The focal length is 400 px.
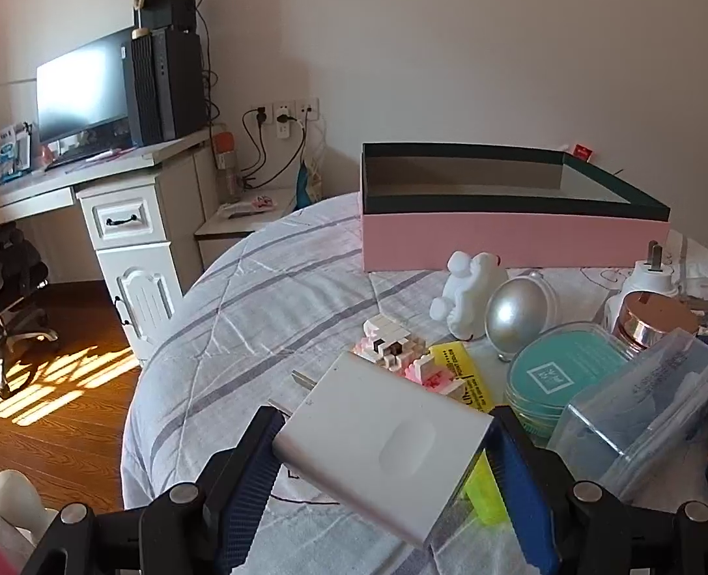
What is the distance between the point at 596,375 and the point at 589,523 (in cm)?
11.4

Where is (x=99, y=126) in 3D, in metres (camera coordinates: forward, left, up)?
(1.286, 1.029, 0.659)

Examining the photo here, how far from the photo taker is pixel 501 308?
201 millimetres

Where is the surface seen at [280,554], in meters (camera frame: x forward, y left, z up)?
(0.120, 0.028, -0.095)

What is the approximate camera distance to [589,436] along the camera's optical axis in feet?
0.332

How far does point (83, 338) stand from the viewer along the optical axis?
1.459m

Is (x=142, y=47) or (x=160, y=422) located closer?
(x=160, y=422)

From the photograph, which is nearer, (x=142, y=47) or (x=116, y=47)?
(x=142, y=47)

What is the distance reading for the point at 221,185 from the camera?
138.2 centimetres

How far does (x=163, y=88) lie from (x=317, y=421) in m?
1.273

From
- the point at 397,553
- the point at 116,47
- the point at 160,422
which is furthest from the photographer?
the point at 116,47

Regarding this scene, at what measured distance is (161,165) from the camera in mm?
1016

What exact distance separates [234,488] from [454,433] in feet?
0.183

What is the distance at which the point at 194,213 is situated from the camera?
120.2cm

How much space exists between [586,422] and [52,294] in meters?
2.495

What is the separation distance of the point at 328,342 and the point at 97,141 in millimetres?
1638

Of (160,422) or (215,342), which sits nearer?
(160,422)

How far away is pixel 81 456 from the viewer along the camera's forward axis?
934 millimetres

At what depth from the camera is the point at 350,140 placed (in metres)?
1.431

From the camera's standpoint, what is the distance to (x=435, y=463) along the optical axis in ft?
0.300

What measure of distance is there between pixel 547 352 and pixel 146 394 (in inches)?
8.46

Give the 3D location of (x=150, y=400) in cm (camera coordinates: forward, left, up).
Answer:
(19.8, 11.5, -6.1)

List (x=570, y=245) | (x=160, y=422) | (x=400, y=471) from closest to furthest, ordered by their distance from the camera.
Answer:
(x=400, y=471) → (x=160, y=422) → (x=570, y=245)
